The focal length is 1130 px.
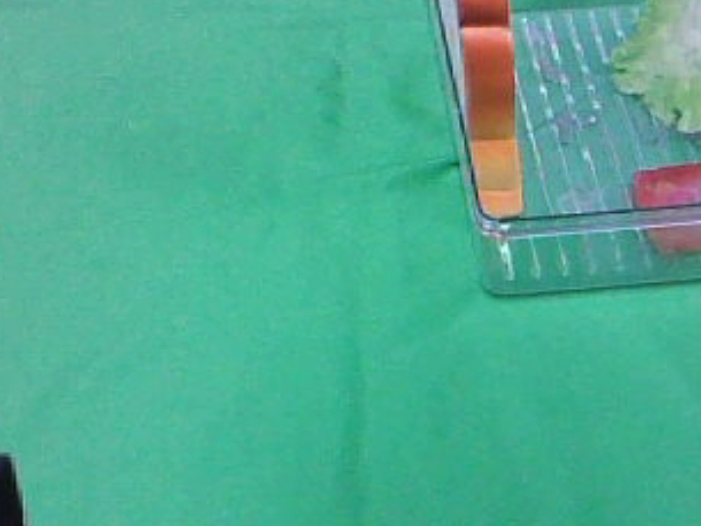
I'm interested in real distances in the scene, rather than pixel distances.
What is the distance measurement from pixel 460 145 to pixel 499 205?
32 mm

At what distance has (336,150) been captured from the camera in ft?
1.63

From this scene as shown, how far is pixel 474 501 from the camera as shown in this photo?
15.31 inches

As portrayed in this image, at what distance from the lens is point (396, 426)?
409 mm

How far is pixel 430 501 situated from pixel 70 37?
29.9 cm

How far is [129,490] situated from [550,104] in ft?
0.82

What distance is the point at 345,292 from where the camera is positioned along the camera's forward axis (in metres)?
0.45

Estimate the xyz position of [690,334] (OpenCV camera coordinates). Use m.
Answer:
(0.129, 0.027, 0.429)

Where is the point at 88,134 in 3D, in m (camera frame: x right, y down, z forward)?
(-0.117, -0.058, 0.509)

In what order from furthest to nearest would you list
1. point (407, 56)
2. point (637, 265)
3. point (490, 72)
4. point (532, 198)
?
1. point (407, 56)
2. point (532, 198)
3. point (637, 265)
4. point (490, 72)

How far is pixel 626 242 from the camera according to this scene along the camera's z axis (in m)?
0.43

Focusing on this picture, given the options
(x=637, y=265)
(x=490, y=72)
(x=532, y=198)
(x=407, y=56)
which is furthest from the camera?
(x=407, y=56)

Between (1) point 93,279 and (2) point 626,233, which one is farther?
(1) point 93,279

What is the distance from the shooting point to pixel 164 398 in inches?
16.53

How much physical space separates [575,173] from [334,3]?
0.16m

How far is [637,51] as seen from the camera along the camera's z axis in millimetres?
522

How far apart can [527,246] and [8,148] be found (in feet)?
0.78

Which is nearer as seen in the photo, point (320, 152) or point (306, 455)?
point (306, 455)

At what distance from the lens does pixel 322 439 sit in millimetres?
406

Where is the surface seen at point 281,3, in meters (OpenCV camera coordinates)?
(-0.034, -0.130, 0.562)

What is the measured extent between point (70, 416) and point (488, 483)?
153mm

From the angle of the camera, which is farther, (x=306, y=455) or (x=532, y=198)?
(x=532, y=198)

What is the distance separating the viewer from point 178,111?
0.52m
